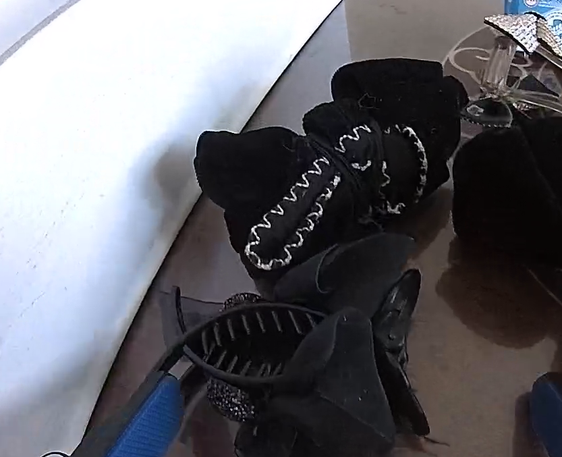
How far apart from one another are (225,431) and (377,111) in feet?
0.366

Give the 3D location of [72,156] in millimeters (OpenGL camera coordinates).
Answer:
(-62, 21, -110)

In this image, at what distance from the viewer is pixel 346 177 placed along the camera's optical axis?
12.1 cm

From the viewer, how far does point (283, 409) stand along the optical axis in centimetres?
8.8

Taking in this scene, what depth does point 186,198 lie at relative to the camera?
0.550 ft

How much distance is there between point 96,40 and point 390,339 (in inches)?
4.62

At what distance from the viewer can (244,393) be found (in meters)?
0.100

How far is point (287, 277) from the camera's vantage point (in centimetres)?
10.8

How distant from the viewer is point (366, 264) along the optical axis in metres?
0.102

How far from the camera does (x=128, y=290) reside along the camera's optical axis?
0.464 ft

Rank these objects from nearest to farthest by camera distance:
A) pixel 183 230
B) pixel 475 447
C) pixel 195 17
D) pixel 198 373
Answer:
pixel 475 447
pixel 198 373
pixel 195 17
pixel 183 230

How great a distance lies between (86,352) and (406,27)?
0.846ft

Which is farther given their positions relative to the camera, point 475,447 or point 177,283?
point 177,283

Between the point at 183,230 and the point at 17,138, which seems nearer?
the point at 17,138

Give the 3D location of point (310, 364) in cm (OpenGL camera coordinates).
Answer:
(0.6, -3.1, -9.0)

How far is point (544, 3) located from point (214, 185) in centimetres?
20.8

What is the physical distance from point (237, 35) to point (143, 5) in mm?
65

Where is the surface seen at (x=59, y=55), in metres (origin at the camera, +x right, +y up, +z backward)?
(-0.063, 0.047, -0.096)

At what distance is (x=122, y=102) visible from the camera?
0.125 metres

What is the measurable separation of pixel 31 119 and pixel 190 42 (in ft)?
0.252

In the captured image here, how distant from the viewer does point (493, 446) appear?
9.2cm

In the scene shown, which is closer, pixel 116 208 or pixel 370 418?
pixel 370 418

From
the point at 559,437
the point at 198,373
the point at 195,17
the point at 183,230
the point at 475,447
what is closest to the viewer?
the point at 559,437
